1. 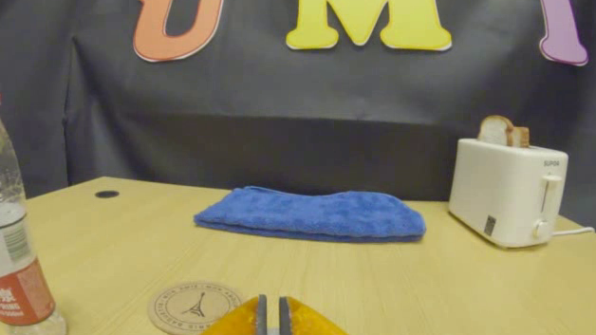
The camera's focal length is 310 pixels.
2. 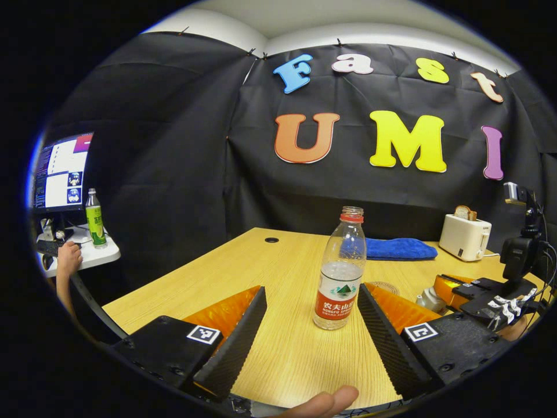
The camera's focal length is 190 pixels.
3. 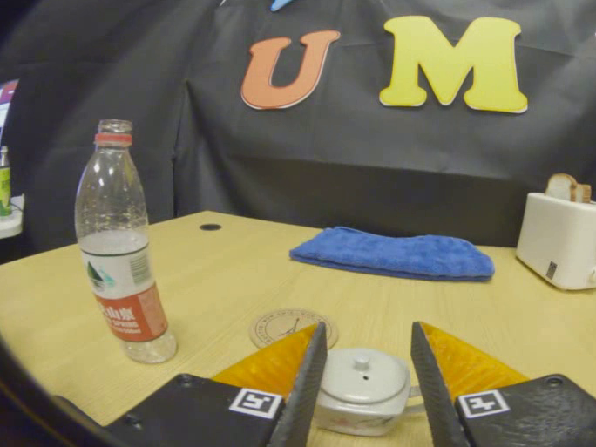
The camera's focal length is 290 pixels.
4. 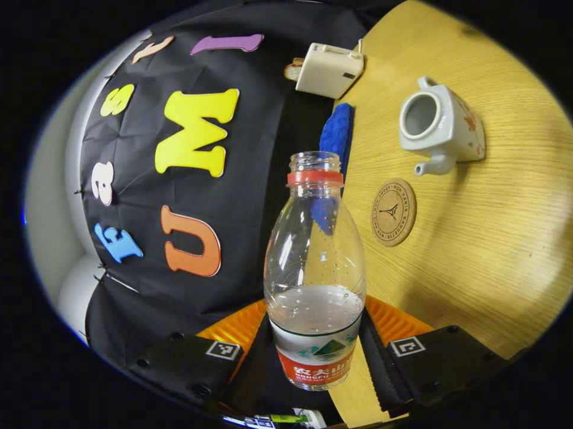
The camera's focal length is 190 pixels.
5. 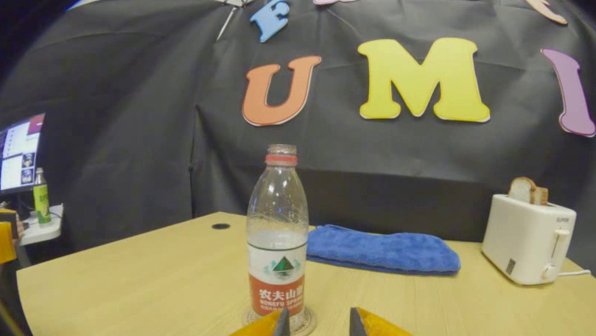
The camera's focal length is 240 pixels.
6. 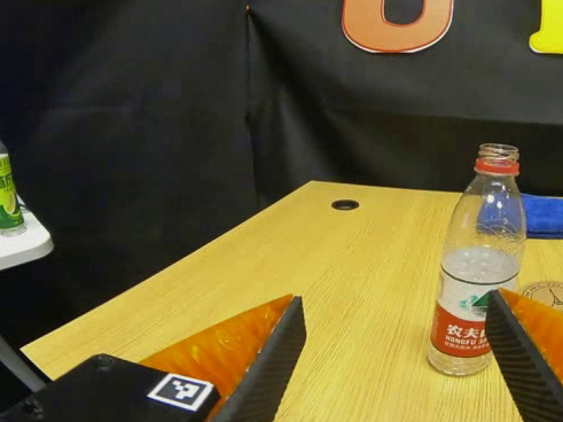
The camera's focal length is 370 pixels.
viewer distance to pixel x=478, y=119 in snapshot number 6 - 61.9 cm.
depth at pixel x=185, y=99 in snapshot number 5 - 95.6 cm.
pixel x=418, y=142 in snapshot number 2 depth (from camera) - 54.5 cm.
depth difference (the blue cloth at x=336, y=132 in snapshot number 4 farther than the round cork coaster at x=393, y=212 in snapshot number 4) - 18.4 cm.
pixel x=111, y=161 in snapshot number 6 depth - 75.9 cm.
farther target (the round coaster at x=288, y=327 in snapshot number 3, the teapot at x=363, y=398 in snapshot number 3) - The round coaster.
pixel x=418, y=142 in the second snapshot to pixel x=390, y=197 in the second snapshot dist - 29.7 cm.
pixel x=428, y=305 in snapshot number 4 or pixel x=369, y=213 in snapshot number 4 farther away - Pixel x=369, y=213 in snapshot number 4.
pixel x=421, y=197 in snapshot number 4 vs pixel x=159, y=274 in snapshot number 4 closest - Pixel x=421, y=197 in snapshot number 4.
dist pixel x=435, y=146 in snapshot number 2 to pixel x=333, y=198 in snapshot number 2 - 51.6 cm.
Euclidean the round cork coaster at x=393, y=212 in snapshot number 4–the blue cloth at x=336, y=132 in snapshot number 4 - 29.2 cm.
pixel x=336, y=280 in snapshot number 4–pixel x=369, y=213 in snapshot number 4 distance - 25.3 cm.
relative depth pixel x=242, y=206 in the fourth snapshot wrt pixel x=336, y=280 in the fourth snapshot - 52.9 cm.
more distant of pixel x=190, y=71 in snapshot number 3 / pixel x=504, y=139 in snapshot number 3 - Pixel x=190, y=71 in snapshot number 3.
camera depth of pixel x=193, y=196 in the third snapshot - 94.4 cm.
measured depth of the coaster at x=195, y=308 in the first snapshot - 24.1 cm.
